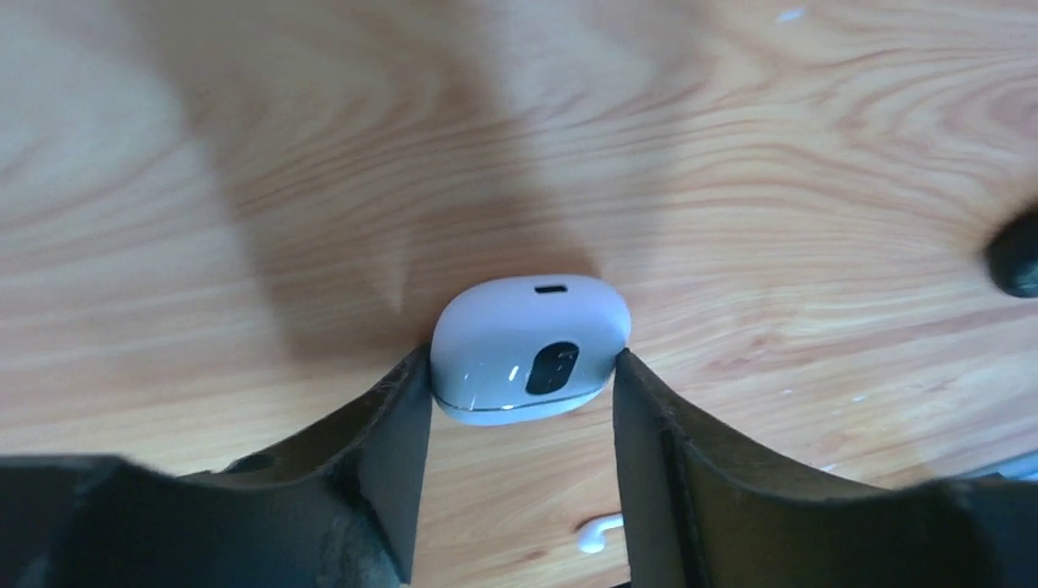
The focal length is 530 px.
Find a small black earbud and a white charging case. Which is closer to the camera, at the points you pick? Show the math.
Small black earbud: at (1010, 254), depth: about 20.0 cm
White charging case: at (531, 333), depth: about 13.2 cm
Depths: 13.2 < 20.0
Closer to the camera: white charging case
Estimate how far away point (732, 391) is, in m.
0.231
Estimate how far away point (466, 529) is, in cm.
24.4
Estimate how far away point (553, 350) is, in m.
0.136
